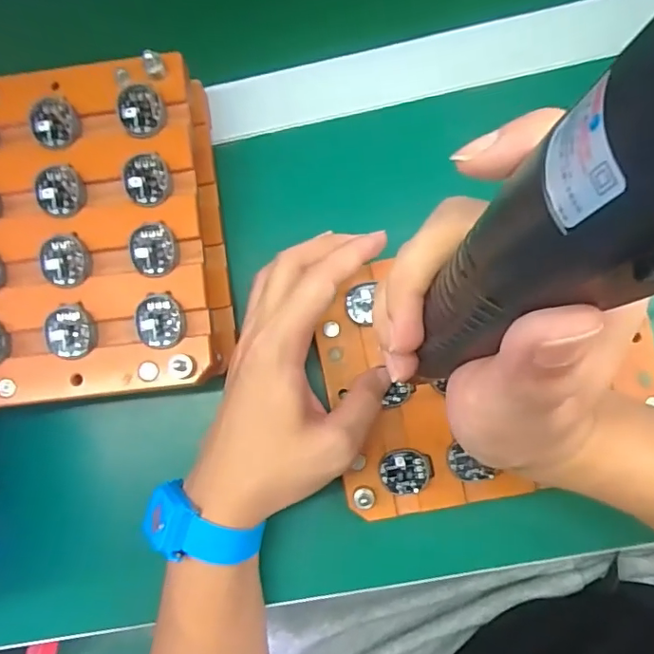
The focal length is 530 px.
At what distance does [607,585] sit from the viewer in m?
0.37

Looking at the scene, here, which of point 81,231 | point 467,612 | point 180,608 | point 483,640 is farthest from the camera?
point 467,612

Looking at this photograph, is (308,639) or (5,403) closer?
(5,403)

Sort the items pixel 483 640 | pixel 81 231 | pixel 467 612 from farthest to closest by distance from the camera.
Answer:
pixel 467 612 → pixel 483 640 → pixel 81 231

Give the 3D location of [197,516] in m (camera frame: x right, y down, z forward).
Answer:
(-0.064, 0.094, 0.256)

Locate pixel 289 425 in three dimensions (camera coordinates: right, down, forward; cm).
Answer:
(-1.8, 4.8, 25.2)

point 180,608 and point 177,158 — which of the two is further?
point 177,158

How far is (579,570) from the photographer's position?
38.7cm

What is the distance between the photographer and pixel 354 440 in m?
0.25

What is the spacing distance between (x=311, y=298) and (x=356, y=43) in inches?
18.06

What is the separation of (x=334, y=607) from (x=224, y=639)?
0.14 meters

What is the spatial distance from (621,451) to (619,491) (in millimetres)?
18

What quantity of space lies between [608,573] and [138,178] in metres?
0.42

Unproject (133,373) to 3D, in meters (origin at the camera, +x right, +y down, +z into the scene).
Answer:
(-0.105, 0.025, 0.282)

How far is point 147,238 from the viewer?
288mm

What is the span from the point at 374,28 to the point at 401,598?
0.57 metres

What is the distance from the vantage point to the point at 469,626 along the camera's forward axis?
0.38 m

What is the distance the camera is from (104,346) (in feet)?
0.94

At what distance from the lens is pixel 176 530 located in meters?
0.26

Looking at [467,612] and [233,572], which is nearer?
[233,572]

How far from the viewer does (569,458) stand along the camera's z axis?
20.4 centimetres

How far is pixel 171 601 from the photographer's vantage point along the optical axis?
0.27 meters

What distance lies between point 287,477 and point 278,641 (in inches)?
8.78
